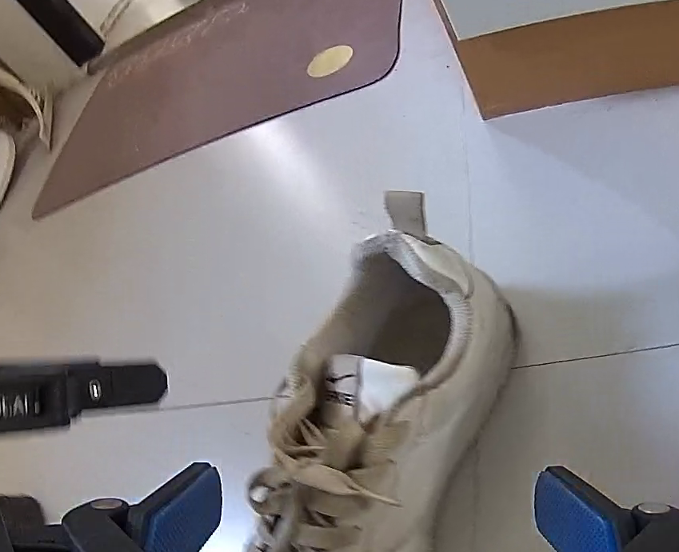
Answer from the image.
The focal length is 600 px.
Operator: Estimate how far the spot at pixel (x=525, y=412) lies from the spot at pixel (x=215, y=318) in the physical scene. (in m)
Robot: 0.280
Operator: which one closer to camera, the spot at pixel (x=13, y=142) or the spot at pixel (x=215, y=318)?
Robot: spot at pixel (x=215, y=318)
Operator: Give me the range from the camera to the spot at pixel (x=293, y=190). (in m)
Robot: 0.550
